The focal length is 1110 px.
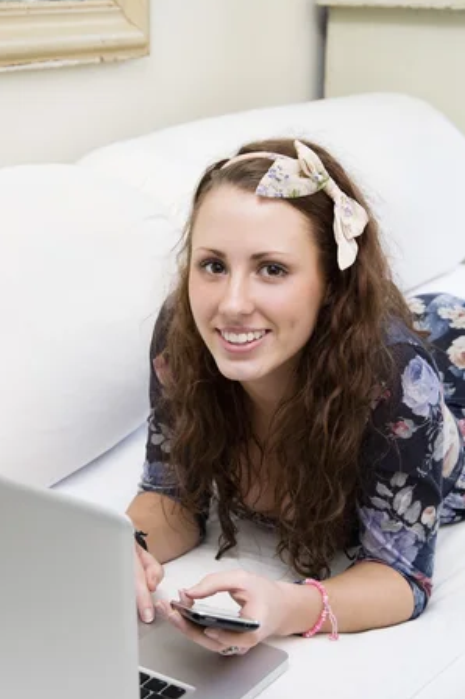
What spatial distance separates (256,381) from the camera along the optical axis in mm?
1254

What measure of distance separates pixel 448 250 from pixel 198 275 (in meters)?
1.16

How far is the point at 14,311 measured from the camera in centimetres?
133

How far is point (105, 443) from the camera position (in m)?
1.49

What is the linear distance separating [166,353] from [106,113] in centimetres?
81

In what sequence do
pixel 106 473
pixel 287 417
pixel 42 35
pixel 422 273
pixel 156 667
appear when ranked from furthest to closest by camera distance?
pixel 422 273, pixel 42 35, pixel 106 473, pixel 287 417, pixel 156 667

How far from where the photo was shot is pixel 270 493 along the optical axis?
132 centimetres

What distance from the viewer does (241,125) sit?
1953 millimetres

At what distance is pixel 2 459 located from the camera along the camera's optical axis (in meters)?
1.28

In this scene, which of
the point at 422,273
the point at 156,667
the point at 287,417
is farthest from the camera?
the point at 422,273

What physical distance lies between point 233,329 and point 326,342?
12 centimetres

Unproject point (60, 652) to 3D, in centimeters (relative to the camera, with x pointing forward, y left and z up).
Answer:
(87, 14, -24)

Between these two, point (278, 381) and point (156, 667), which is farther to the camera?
point (278, 381)

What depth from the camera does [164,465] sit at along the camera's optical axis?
1.33 meters

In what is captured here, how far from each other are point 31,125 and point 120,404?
1.90 ft

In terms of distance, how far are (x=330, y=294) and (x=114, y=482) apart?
0.44 meters

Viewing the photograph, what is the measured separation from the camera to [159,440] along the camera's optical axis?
4.36ft

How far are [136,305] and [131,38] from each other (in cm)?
65

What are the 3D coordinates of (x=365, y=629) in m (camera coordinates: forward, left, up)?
(1.16, -0.14, -0.29)

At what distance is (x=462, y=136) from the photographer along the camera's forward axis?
2.36 meters

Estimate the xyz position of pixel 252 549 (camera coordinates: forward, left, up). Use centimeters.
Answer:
(134, -2, -24)

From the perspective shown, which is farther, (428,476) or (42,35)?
(42,35)

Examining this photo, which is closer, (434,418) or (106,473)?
(434,418)
